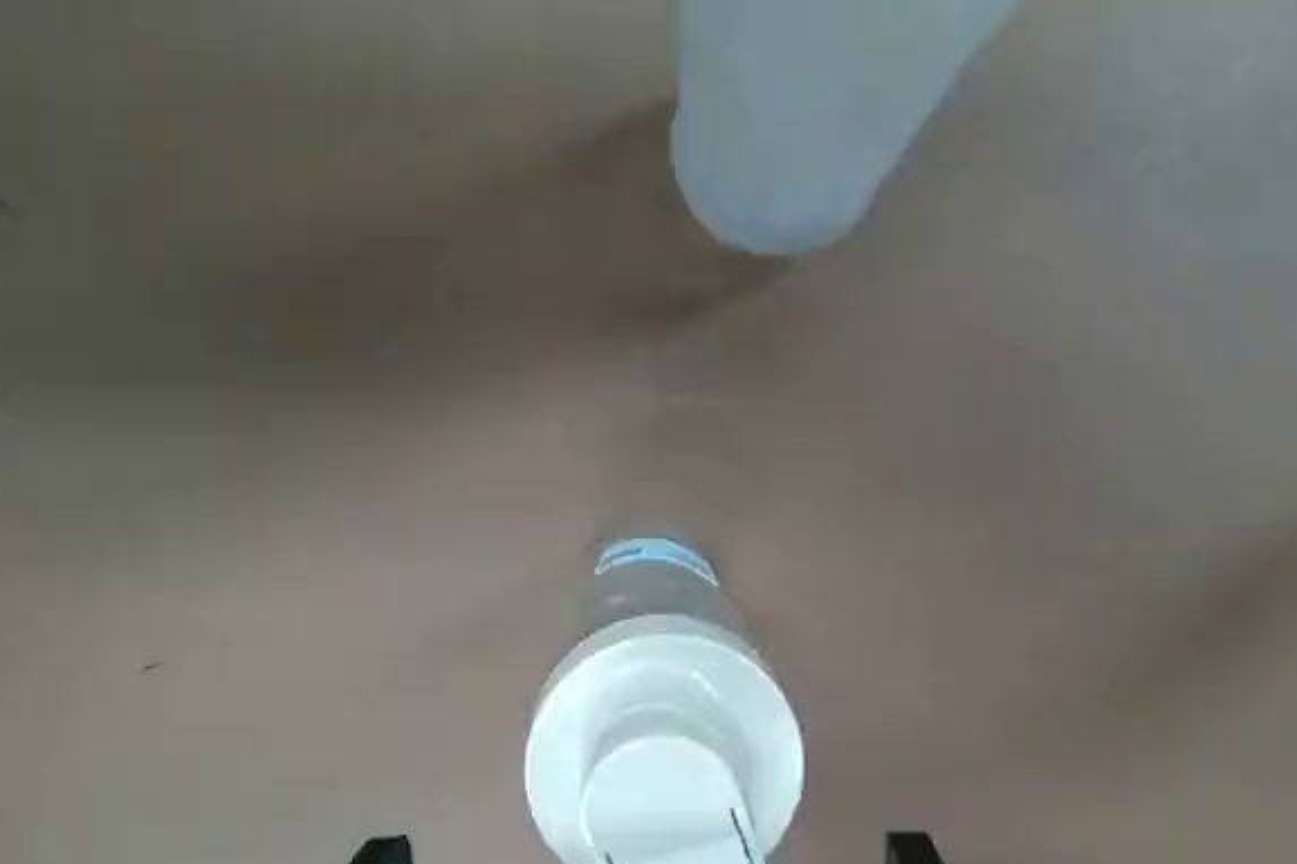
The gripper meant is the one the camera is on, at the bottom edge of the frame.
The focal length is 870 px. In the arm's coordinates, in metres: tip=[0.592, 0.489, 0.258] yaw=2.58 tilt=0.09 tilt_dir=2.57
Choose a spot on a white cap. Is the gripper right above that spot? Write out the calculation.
White cap: pixel (665, 741)
Spot straight below the gripper: (657, 846)
Gap right in the image ≈ 0.001 m
Gap up in the image ≈ 0.022 m
Image right, in the arm's axes = (cos(yaw), sin(yaw)) = (cos(2.58), sin(2.58)) = (-0.846, 0.533)
Image up, in the arm's axes = (-sin(yaw), cos(yaw)) = (-0.533, -0.846)
Move = gap right · image right + gap up · image up = 0.001 · (-0.846, 0.533) + 0.022 · (-0.533, -0.846) = (-0.013, -0.018) m
New position = tip + move = (0.592, 0.489) + (-0.013, -0.018) = (0.579, 0.471) m
Length of the move = √((-0.013)² + (-0.018)²) = 0.022 m
Lined up (within 0.02 m)? 0.022 ≥ 0.02, so no
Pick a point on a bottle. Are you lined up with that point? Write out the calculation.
Bottle: pixel (804, 95)
Spot straight below the gripper: (657, 846)
Gap right in the image ≈ 0.044 m
Gap up in the image ≈ 0.163 m
Image right, in the arm's axes = (cos(yaw), sin(yaw)) = (cos(2.58), sin(2.58)) = (-0.846, 0.533)
Image up, in the arm's axes = (-sin(yaw), cos(yaw)) = (-0.533, -0.846)
Move = gap right · image right + gap up · image up = 0.044 · (-0.846, 0.533) + 0.163 · (-0.533, -0.846) = (-0.124, -0.114) m
New position = tip + move = (0.592, 0.489) + (-0.124, -0.114) = (0.468, 0.375) m
Length of the move = √((-0.124)² + (-0.114)²) = 0.168 m
Lined up (within 0.02 m)? 0.168 ≥ 0.02, so no
